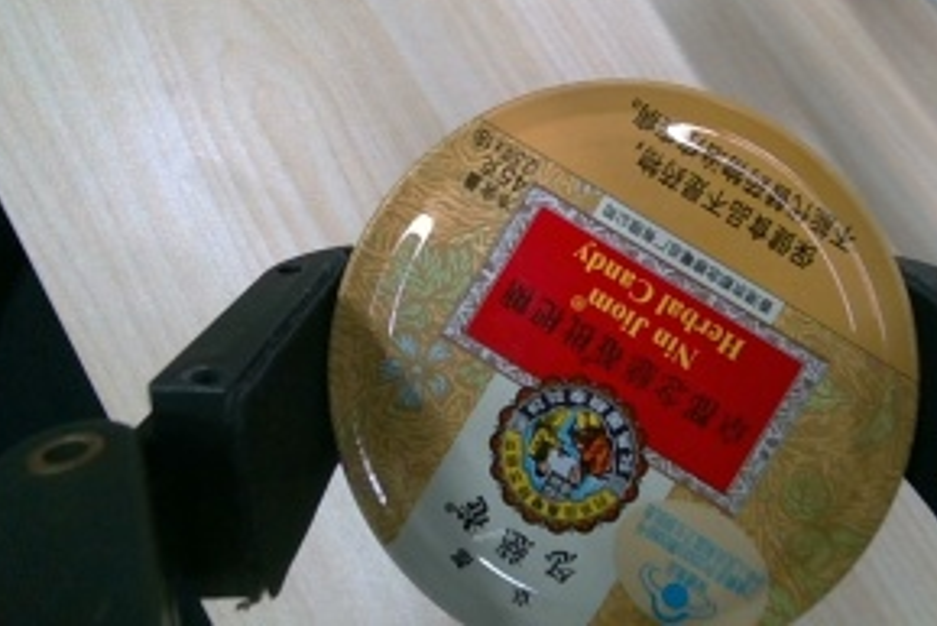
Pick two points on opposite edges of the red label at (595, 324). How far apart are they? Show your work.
Physical size: about 3.4 cm
Edges: (503, 267), (762, 428)
Size in pixels = sqrt((762 - 503)^2 + (428 - 267)^2) = 305 px
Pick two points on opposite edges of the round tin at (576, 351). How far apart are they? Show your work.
Physical size: about 6.6 cm
Edges: (332, 351), (912, 351)
Size in pixels = 912 - 332 = 580 px
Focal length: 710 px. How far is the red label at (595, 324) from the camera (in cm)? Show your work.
Depth = focal length * physical size / size in pixels = 710 * 3.4 / 305 = 7.9 cm
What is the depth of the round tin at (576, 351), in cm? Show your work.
Depth = focal length * physical size / size in pixels = 710 * 6.6 / 580 = 8.1 cm
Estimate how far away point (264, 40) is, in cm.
18.1
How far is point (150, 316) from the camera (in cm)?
17.1
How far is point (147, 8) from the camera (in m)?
0.18
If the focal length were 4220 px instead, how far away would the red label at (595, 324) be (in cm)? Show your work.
Depth = focal length * physical size / size in pixels = 4220 * 3.4 / 305 = 47.0 cm
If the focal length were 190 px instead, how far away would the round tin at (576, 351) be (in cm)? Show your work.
Depth = focal length * physical size / size in pixels = 190 * 6.6 / 580 = 2.2 cm
